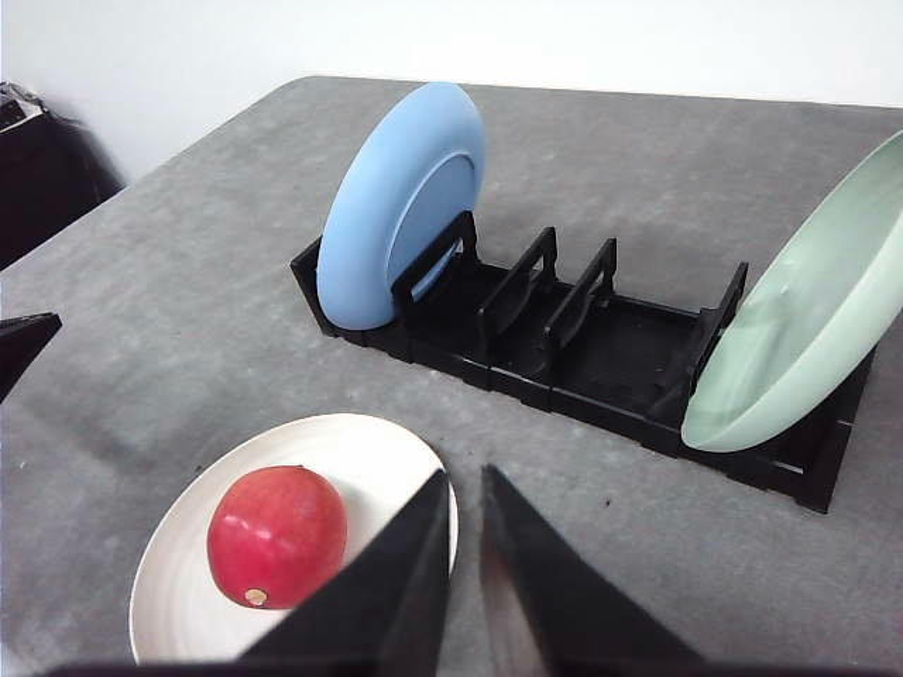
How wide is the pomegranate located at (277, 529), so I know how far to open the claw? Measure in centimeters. ~7.5 cm
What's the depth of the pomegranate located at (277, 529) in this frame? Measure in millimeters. ~346 mm
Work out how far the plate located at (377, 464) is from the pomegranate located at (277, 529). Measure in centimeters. ~10.5 cm
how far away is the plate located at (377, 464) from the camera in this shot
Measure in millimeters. ~441 mm
